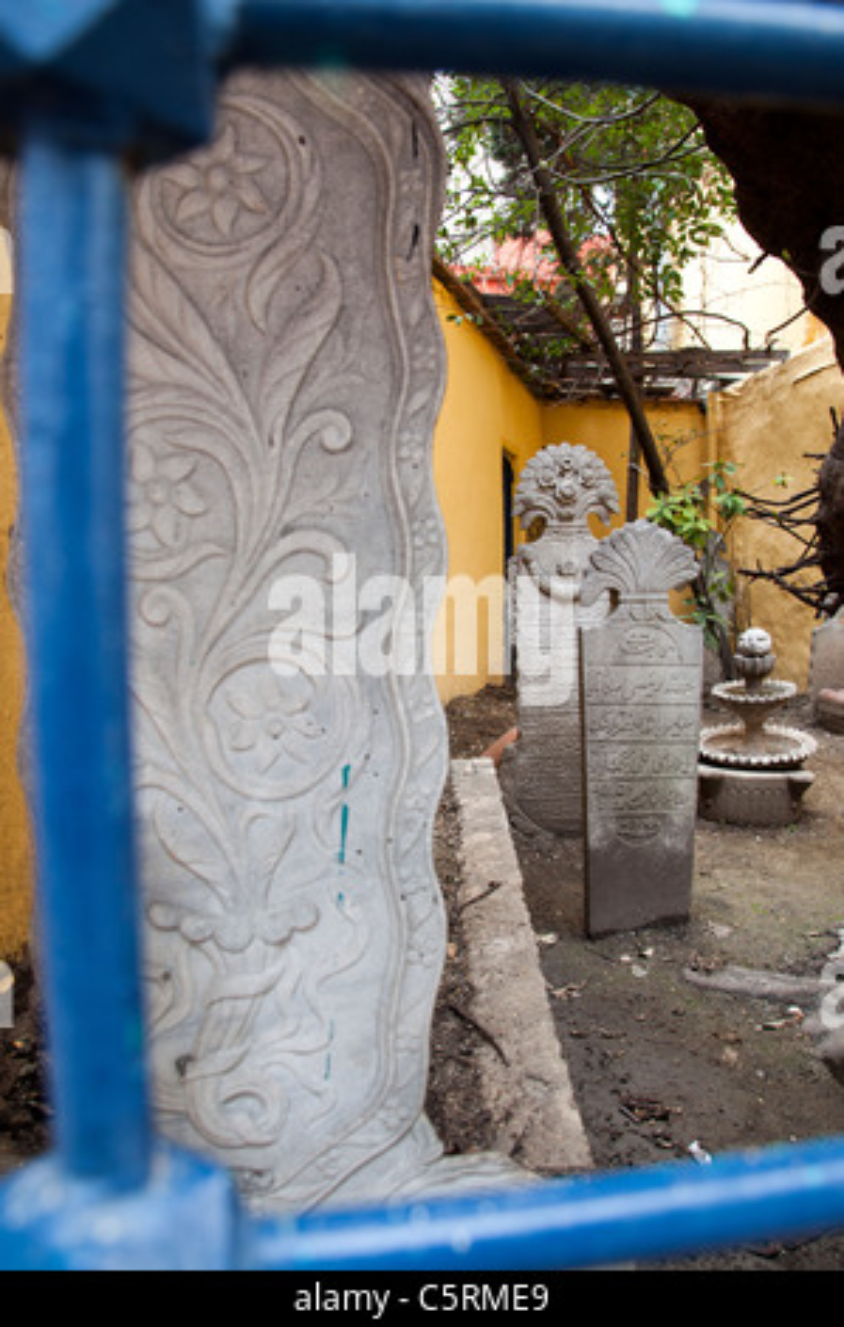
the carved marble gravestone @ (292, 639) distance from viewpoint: 124.2 cm
